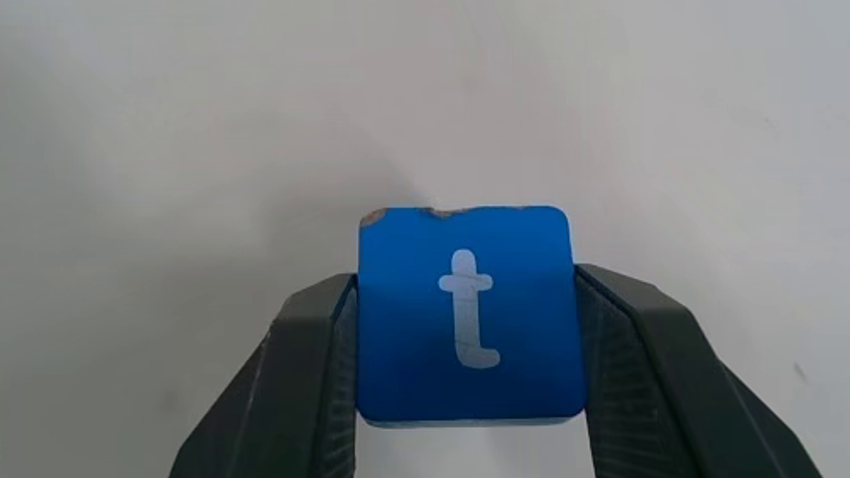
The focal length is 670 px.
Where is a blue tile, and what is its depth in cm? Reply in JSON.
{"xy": [468, 326], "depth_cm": 9.3}
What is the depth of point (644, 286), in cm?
8.7
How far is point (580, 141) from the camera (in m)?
0.138
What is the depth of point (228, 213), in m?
0.123
